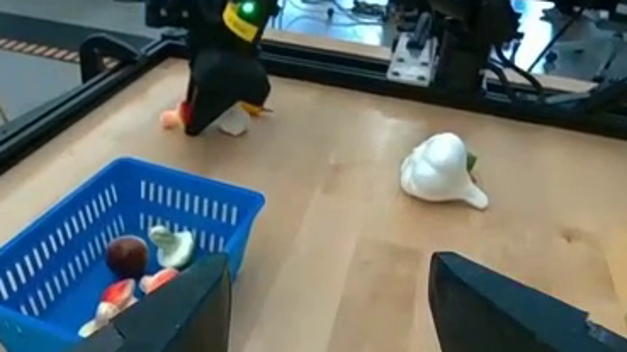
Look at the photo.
The left-right offset of the blue basket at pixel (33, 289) with respect to the end effector is 6.1 inches left.
The forward offset of the blue basket from the gripper's fingertips along the approach axis is 7.2 inches.
